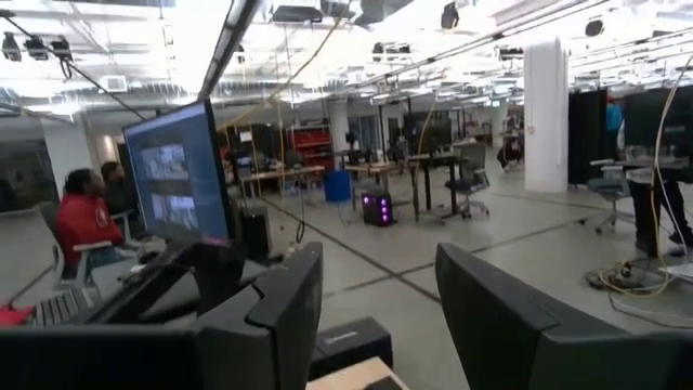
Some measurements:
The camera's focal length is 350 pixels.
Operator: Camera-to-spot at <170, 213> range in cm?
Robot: 116.6 cm.
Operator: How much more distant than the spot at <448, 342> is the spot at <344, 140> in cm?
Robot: 388.6 cm.
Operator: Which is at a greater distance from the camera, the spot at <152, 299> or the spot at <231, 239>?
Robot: The spot at <231, 239>.
